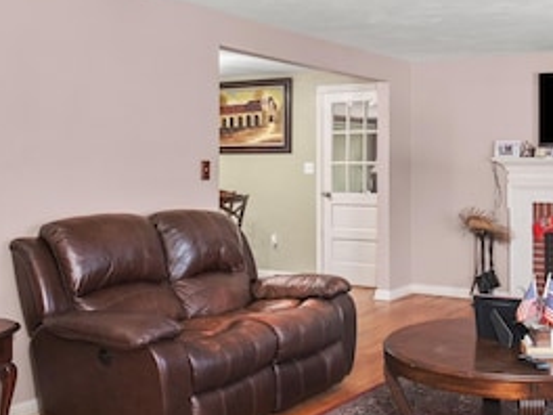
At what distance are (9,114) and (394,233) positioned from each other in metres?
4.11

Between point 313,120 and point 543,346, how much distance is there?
518 centimetres

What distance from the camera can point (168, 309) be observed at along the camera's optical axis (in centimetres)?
404

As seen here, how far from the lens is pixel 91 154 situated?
4.27m

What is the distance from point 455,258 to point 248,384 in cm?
398

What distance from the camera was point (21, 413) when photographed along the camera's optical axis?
13.1 feet

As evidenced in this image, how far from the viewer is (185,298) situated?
4188 mm

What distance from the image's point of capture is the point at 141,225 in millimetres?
4212

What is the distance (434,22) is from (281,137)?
314cm

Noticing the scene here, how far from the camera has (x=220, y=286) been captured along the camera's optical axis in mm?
4365

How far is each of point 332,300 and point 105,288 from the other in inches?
46.8

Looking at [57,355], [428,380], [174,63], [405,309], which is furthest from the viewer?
[405,309]

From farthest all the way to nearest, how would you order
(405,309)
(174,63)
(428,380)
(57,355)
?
(405,309) → (174,63) → (57,355) → (428,380)

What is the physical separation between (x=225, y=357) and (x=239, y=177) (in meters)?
5.21

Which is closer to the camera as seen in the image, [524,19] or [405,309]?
[524,19]

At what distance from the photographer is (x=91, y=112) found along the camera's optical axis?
4.26 metres

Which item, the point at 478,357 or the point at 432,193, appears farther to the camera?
the point at 432,193

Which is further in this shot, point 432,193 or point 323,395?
point 432,193

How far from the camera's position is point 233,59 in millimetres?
7319

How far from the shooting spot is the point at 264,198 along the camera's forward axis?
840cm

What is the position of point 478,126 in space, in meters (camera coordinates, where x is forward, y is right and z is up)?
(6.97, 1.87, 0.75)

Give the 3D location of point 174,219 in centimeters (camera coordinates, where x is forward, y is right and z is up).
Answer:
(442, -56, -6)

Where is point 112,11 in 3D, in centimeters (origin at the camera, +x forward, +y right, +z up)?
(433, -89, 107)
